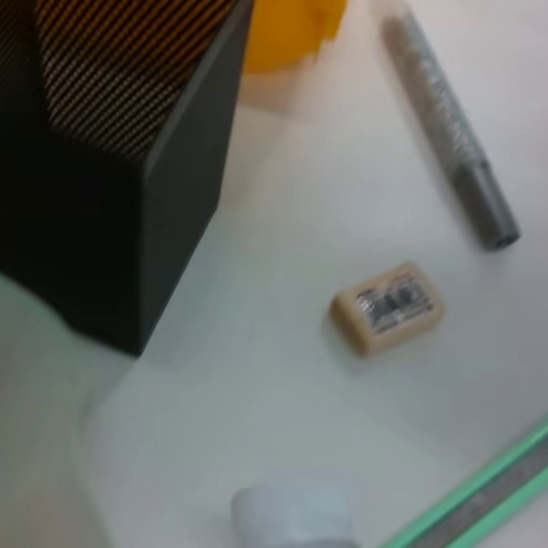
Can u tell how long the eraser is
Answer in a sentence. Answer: At full length, the eraser measures close to 3.5 centimeters.
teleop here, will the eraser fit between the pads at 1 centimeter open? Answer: No
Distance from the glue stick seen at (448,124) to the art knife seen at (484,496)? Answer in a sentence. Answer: The 3D distance between the art knife and the glue stick comes to 14.3 centimeters.
